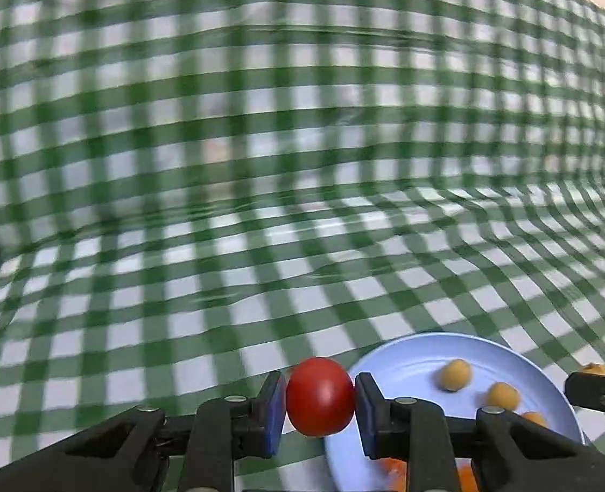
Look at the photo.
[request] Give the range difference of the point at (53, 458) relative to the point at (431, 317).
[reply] -31.5 centimetres
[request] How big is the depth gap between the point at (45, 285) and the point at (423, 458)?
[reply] 33.2 centimetres
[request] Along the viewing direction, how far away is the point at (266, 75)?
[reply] 48.5 centimetres
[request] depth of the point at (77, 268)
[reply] 43.1 centimetres
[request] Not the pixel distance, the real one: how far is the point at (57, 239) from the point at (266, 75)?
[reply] 34.8 centimetres
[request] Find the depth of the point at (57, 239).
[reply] 46.4 centimetres
